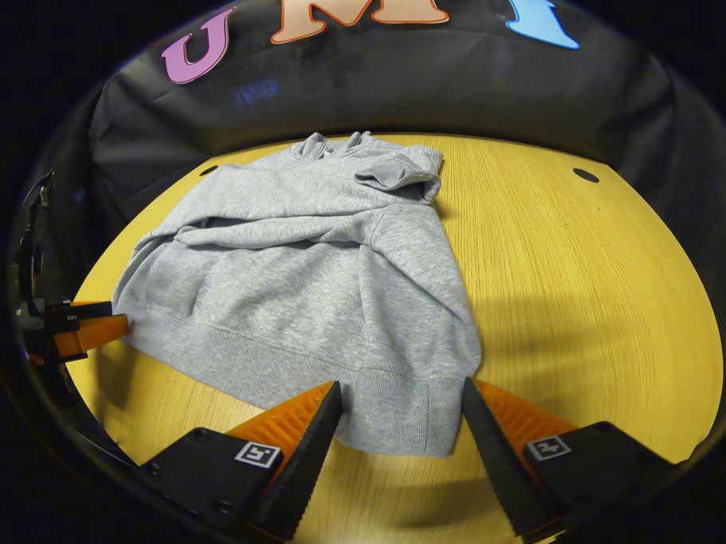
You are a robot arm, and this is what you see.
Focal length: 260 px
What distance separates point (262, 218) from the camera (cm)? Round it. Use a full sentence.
The camera sees point (262, 218) at a depth of 26 cm.
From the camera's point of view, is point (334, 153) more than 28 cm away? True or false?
True.
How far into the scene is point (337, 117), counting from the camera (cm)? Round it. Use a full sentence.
From the viewpoint of this photo, point (337, 117) is 49 cm away.
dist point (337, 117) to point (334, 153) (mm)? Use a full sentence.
The distance from point (337, 117) to point (334, 153) is 193 mm.
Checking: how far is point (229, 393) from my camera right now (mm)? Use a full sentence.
Along the camera's viewing axis, point (229, 393) is 150 mm out.
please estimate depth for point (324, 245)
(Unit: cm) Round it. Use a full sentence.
From where the picture was taken, point (324, 245) is about 23 cm away.
